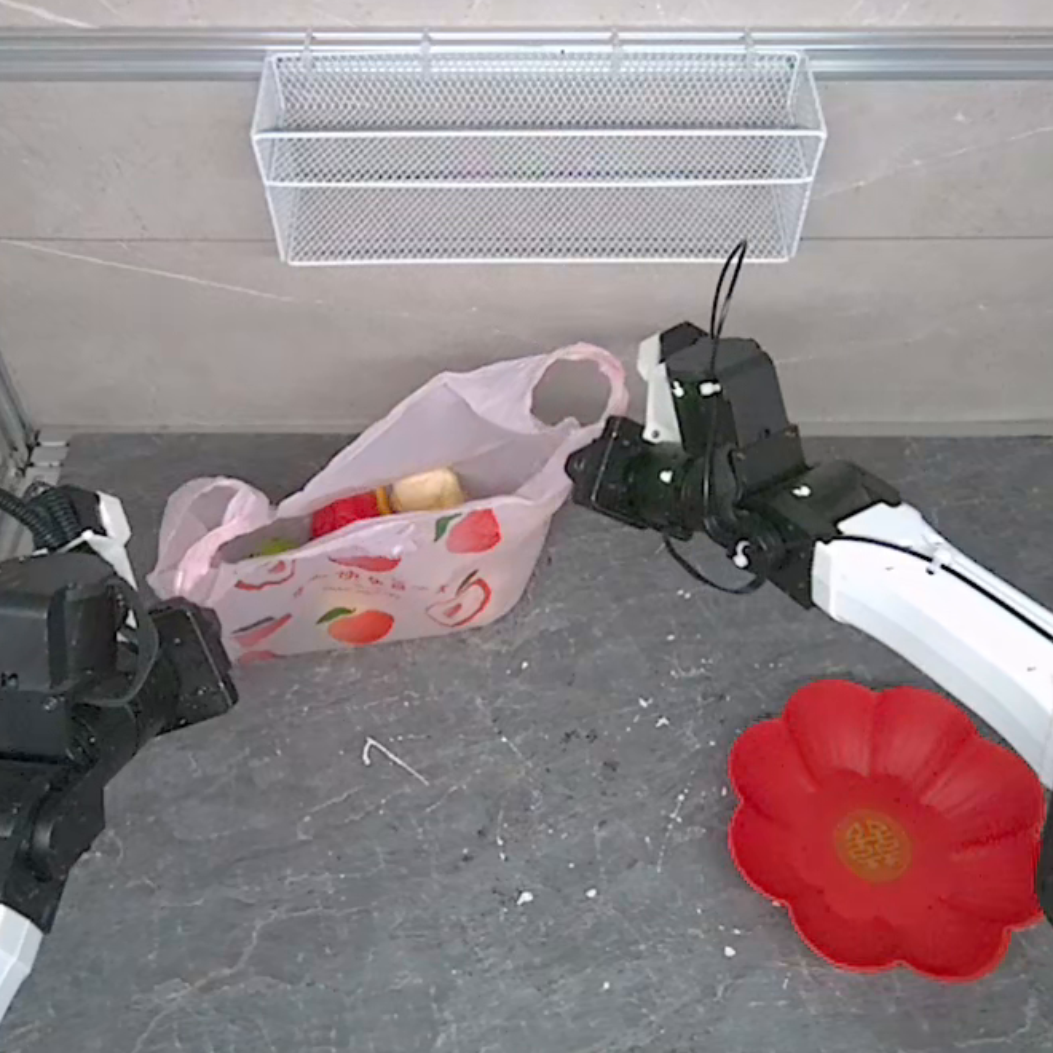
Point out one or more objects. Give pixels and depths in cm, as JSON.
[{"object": "white wire mesh basket", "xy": [603, 173], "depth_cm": 95.8}]
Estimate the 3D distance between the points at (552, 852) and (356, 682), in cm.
23.8
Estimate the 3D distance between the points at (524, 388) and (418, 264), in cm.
23.1
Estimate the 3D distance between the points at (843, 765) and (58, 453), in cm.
85.2
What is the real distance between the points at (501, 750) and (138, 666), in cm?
43.9
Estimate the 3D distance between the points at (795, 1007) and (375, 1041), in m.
0.31
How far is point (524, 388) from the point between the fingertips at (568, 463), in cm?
8.1
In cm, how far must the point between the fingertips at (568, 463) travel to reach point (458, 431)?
11.7
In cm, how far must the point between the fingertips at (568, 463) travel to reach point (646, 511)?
12.3
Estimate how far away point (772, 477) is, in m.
0.71
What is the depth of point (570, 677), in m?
1.04
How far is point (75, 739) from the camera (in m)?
0.54
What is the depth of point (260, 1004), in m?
0.86
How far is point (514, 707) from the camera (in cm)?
102.3
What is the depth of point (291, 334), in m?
1.17
